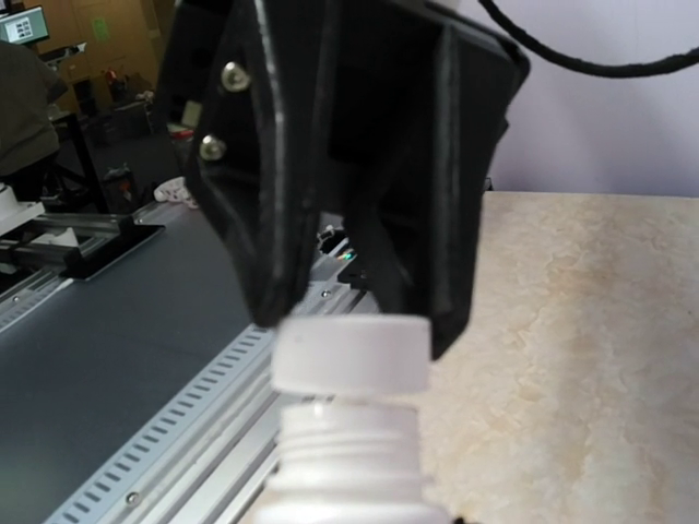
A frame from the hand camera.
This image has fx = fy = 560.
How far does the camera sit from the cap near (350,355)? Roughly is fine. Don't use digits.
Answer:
Eight centimetres
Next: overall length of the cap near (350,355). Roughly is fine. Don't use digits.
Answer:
Three centimetres
